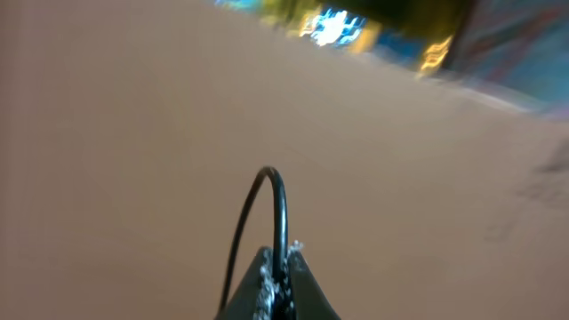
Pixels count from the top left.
**Question:** What is the distance between the camera and point <115, 218>?
**Answer:** Approx. 0.503 m

**Question:** From the camera, how far is point <242, 16>?
**Answer:** Approx. 0.428 m

**Question:** Along the viewing direction, how far away is point <406, 28>?
**Answer:** Approx. 2.034 m

**Question:** What depth does the camera see point <438, 87> at?
**Answer:** Approx. 0.459 m

**Question:** Estimate the distance between the camera and point <490, 296>.
**Answer:** Approx. 0.577 m

